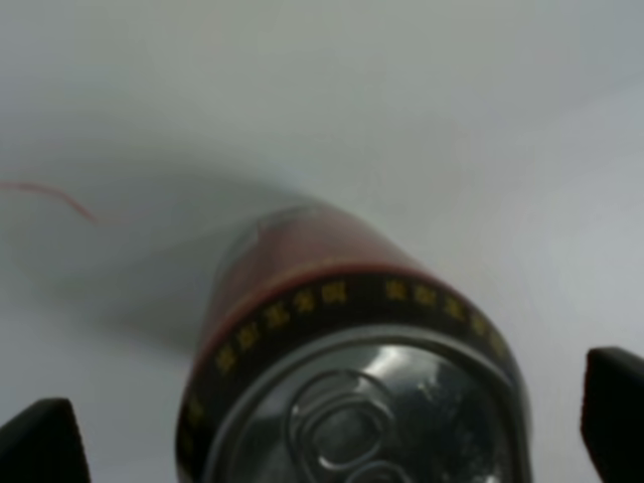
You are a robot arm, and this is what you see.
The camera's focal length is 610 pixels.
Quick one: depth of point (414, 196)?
198 mm
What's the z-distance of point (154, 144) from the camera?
185 mm
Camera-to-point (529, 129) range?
199 mm
